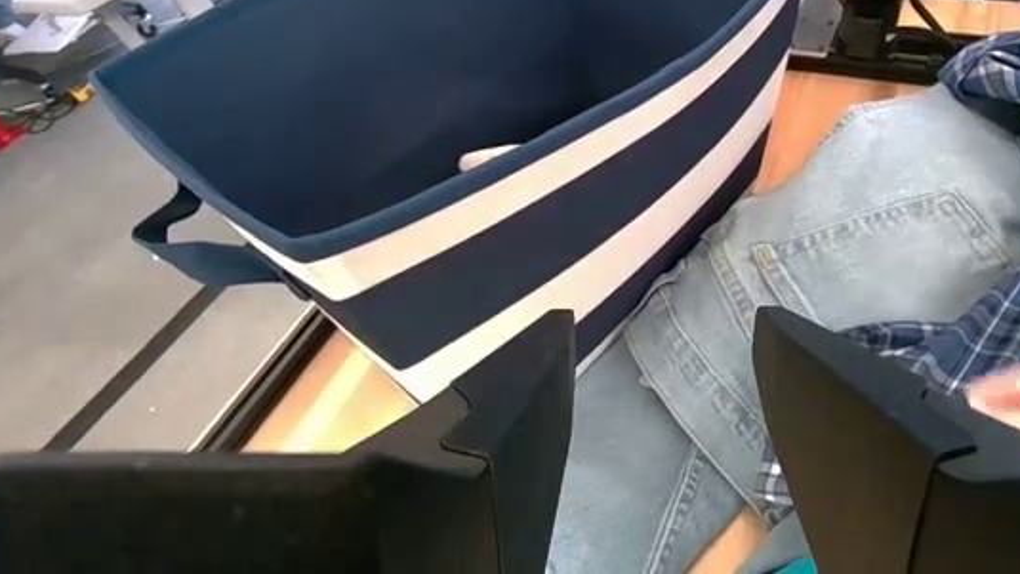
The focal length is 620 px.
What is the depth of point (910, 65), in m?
0.663
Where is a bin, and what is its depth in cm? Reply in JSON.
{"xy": [456, 134], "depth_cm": 54.8}
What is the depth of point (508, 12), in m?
0.547
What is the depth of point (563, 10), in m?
0.585
